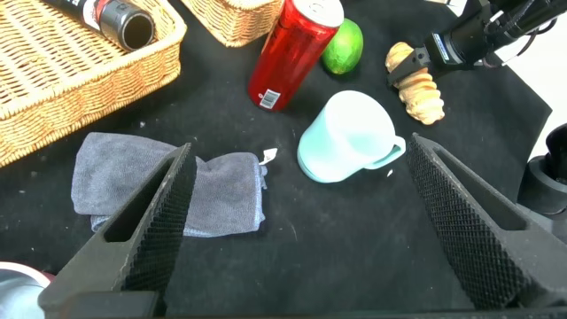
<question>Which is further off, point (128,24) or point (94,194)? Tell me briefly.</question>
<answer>The more distant is point (128,24).</answer>
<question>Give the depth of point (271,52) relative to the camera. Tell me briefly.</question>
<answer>Roughly 11.5in.</answer>
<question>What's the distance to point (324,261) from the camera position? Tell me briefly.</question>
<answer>Approximately 12.2in.</answer>
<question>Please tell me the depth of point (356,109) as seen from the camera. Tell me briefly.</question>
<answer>11.6in.</answer>
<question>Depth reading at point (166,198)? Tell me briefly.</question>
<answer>Close to 3.5in.</answer>
